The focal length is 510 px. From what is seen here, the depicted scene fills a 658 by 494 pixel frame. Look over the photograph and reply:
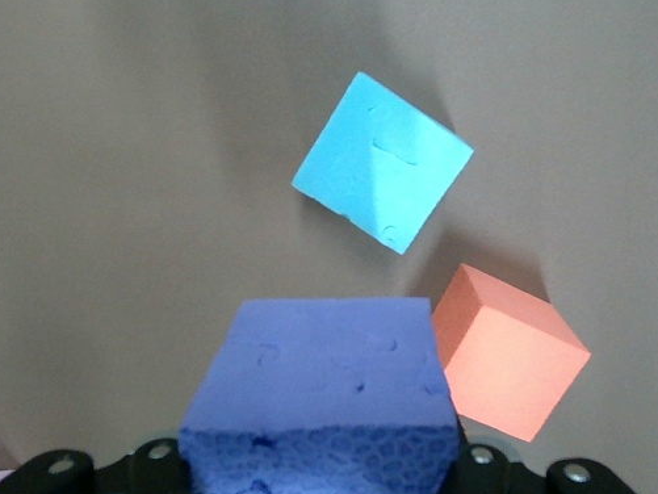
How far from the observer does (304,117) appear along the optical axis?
0.278 meters

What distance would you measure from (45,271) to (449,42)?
27.2 centimetres

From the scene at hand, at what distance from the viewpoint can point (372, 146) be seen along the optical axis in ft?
0.728

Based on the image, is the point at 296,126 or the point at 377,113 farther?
the point at 296,126

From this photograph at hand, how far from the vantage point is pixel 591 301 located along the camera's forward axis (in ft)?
0.971

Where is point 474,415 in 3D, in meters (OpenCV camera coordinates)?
(0.075, 0.087, 0.259)

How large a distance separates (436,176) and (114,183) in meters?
0.187

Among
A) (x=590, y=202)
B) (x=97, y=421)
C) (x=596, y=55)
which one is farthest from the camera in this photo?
(x=97, y=421)

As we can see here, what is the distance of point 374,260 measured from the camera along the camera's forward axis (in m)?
0.301

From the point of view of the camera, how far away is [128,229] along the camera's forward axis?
1.011 ft

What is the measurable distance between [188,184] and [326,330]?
6.92 inches

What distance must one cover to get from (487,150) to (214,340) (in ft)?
0.661

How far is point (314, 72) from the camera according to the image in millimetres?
270

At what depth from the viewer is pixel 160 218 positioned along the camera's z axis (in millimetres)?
304

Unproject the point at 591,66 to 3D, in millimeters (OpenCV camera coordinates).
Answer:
(139, -96, 255)

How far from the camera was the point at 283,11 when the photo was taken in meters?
0.262

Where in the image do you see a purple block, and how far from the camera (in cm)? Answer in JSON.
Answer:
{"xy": [317, 415], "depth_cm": 11.5}

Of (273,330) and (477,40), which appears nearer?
(273,330)
